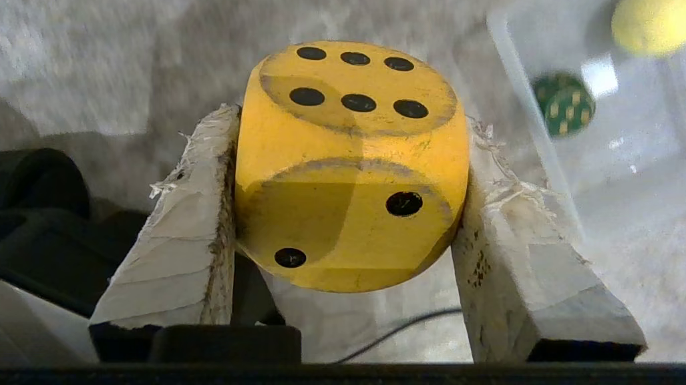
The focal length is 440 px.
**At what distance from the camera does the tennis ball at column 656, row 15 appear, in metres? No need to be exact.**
0.37 metres

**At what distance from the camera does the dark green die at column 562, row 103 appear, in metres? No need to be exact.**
0.41 metres

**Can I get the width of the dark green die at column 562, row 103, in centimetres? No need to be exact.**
5 centimetres

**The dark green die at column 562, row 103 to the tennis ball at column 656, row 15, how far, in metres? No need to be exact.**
0.10 metres

